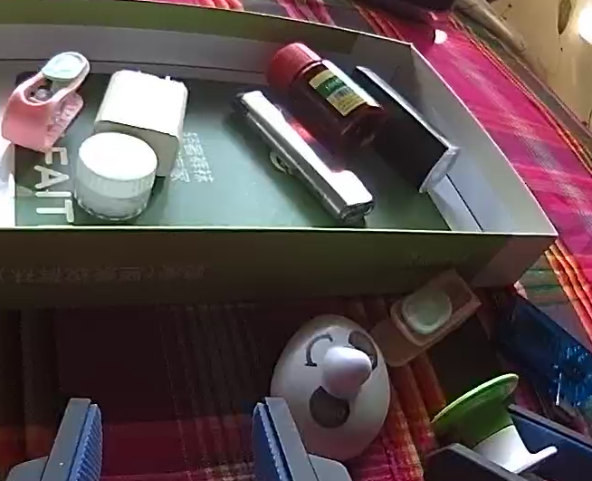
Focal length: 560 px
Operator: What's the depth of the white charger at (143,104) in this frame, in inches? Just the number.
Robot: 7.9
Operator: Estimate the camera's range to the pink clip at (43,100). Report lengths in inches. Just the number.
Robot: 7.4
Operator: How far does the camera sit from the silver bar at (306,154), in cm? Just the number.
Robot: 23.1
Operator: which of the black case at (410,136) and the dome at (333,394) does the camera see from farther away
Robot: black case
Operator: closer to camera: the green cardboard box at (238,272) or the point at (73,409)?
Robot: point at (73,409)
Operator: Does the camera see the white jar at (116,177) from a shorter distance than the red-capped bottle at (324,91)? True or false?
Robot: true
